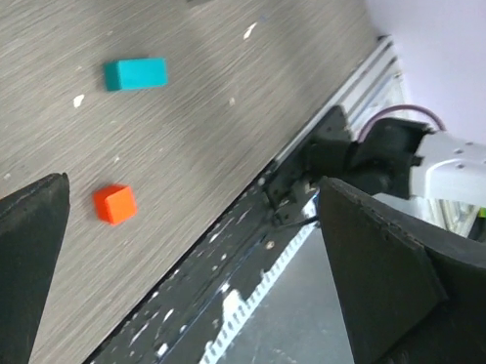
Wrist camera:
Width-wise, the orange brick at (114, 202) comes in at 3.3 centimetres.
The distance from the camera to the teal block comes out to 36.7 centimetres.
